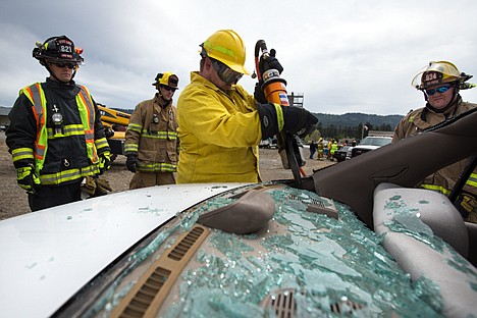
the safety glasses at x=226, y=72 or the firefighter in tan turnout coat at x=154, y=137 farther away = the firefighter in tan turnout coat
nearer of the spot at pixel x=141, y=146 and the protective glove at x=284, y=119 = the protective glove at x=284, y=119
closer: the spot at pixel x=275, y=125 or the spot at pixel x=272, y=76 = the spot at pixel x=275, y=125
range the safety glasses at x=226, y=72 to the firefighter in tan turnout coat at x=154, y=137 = 1.73m
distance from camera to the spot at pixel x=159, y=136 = 3.27m
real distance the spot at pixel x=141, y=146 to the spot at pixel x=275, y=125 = 2.08m
